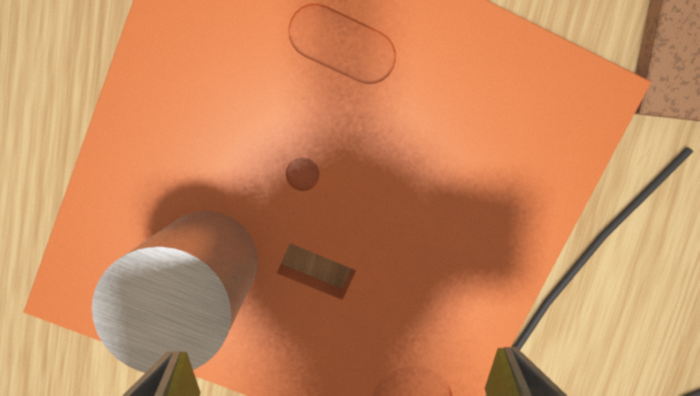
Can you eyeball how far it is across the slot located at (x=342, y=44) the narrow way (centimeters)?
2 cm
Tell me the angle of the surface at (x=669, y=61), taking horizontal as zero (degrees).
0 deg
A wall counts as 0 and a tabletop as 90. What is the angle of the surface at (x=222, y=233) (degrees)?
0 deg
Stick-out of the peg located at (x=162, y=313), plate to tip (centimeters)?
6 cm
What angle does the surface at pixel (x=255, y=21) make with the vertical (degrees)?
90 deg
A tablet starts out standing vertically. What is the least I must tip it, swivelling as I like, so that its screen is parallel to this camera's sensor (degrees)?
80 deg
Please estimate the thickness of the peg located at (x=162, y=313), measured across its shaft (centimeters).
4 cm
